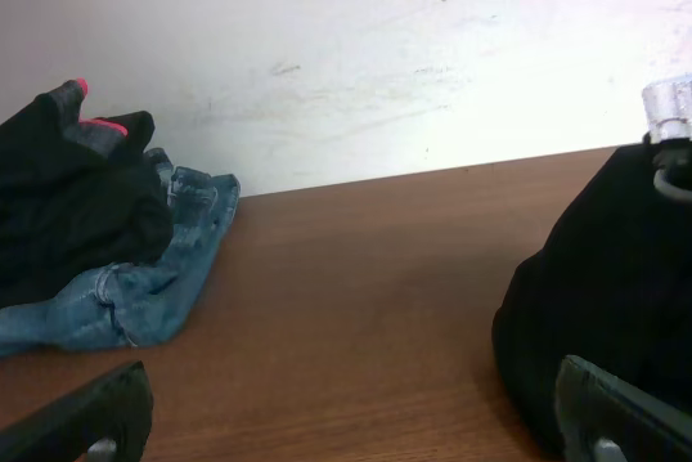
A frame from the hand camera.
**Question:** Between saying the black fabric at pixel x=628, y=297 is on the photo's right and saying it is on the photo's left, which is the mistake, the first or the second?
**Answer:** The second.

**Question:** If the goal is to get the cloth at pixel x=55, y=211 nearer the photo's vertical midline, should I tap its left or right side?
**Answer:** Left.

